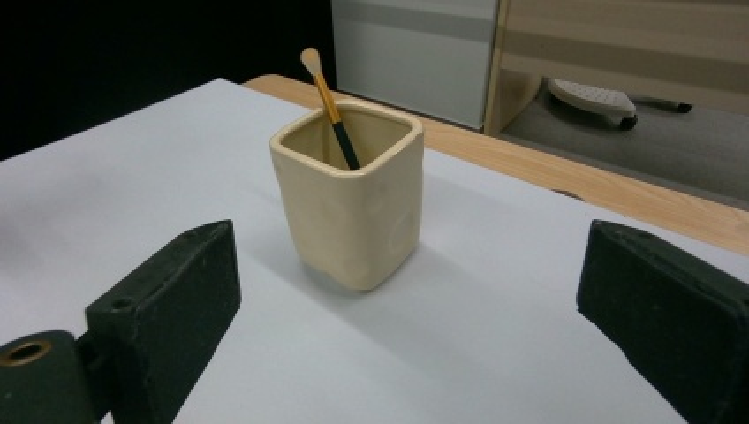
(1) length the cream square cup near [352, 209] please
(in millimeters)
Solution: 130 millimeters
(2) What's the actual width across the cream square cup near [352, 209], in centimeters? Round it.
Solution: 9 centimeters
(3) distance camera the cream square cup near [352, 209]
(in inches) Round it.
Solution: 9 inches
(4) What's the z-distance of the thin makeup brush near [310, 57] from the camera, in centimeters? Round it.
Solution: 26 centimeters
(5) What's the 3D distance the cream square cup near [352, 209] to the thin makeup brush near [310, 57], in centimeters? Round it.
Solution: 12 centimeters
